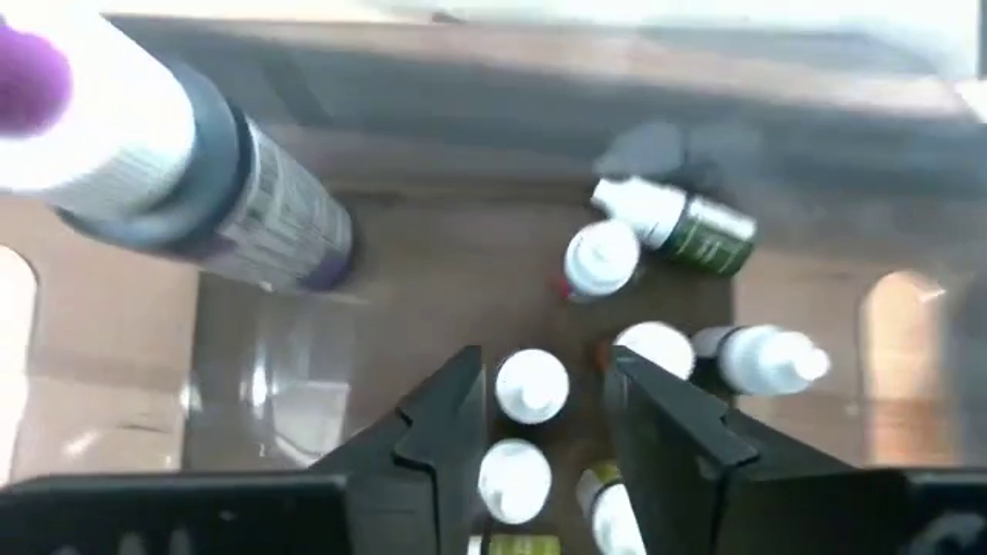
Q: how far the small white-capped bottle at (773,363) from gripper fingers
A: 0.059 meters.
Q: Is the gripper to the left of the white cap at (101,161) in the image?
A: No.
